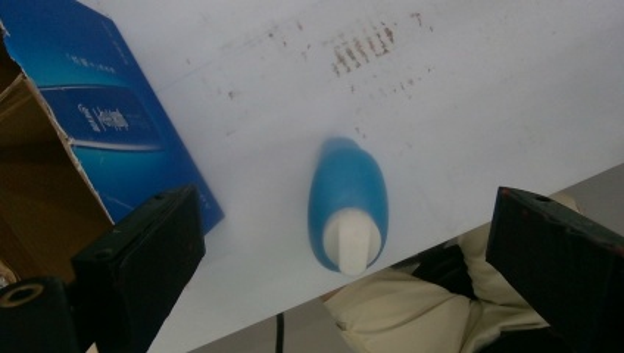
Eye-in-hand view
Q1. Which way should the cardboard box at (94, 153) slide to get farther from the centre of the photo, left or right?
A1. left

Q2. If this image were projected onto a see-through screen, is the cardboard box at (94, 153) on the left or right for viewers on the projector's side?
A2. left

